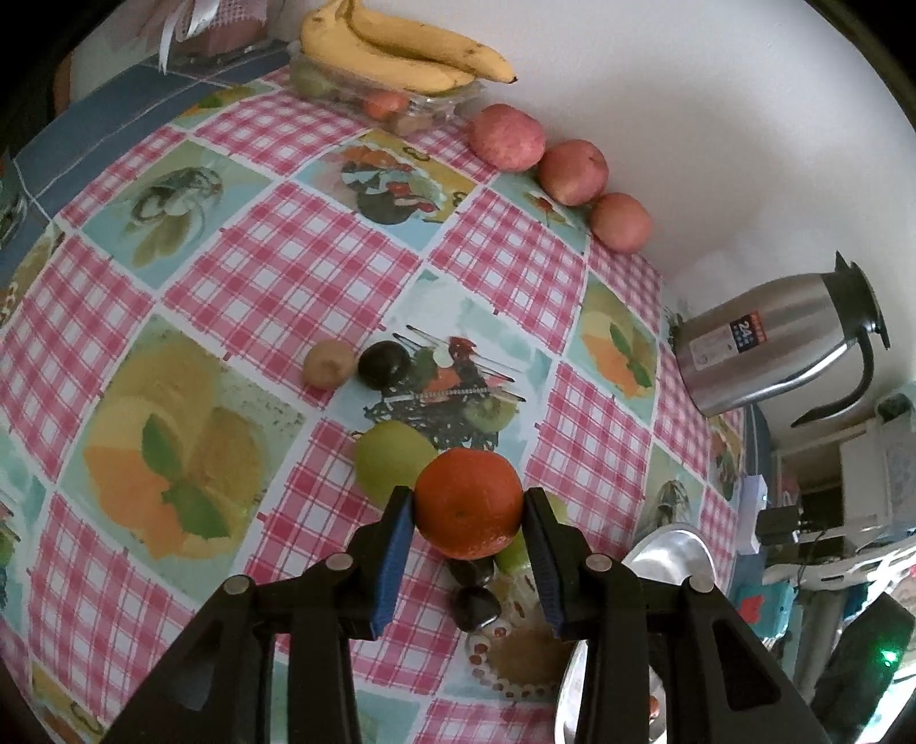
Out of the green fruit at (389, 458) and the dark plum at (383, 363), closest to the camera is the green fruit.
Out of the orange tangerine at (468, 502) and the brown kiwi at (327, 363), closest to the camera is the orange tangerine.
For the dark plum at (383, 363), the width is 2.9 cm.
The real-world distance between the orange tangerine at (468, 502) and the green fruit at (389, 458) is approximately 5.5 cm.
